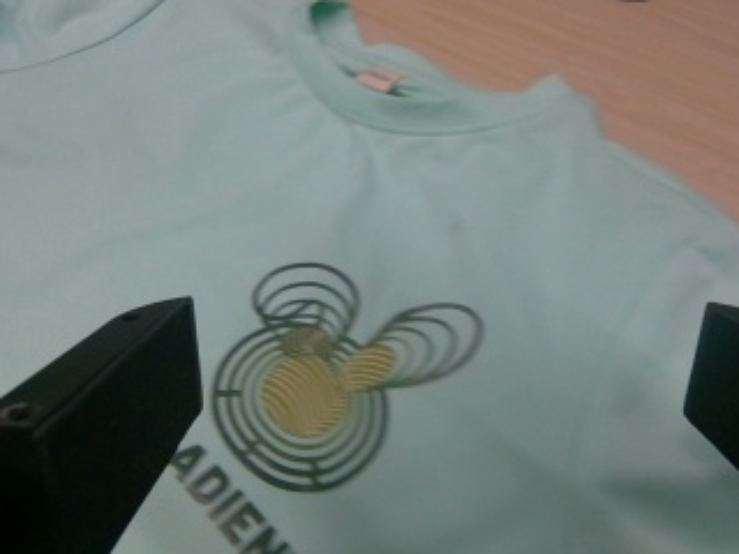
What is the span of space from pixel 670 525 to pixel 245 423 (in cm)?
10.8

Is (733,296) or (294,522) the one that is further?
(733,296)

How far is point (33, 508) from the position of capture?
0.053 metres

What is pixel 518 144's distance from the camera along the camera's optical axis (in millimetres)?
190

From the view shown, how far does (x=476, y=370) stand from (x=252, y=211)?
9.4cm

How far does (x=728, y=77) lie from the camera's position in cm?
20.8

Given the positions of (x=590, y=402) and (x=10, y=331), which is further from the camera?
(x=10, y=331)

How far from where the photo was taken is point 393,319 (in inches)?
5.92

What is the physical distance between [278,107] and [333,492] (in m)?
0.153

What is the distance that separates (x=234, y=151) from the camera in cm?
19.5

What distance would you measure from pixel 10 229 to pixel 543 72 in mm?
217

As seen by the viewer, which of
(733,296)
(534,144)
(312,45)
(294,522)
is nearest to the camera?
(294,522)

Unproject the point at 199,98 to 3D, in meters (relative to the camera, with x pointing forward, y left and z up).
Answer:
(0.216, 0.072, 0.076)

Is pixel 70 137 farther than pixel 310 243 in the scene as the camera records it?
Yes

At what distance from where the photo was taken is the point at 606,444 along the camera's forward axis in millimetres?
127

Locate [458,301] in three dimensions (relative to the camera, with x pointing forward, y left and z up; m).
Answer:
(0.153, -0.027, -0.007)

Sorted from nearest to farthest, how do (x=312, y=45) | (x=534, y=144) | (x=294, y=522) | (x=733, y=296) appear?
(x=294, y=522) → (x=733, y=296) → (x=534, y=144) → (x=312, y=45)

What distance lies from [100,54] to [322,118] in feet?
0.389

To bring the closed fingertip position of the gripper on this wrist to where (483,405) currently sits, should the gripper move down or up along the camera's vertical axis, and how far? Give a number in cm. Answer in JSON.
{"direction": "down", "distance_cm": 2.8}

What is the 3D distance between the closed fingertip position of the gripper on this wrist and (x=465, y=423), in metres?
0.040

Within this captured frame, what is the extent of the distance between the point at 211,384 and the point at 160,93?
14.0 centimetres

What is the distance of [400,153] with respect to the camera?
0.191m

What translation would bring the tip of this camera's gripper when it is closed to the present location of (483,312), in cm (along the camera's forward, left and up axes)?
(3.8, -2.1, -0.4)

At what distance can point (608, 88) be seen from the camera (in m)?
0.207

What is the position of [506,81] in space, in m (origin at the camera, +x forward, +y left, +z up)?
(0.213, -0.059, 0.084)

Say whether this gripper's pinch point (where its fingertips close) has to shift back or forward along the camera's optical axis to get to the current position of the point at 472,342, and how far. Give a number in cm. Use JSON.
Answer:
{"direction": "forward", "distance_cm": 3.3}

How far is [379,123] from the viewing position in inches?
7.89
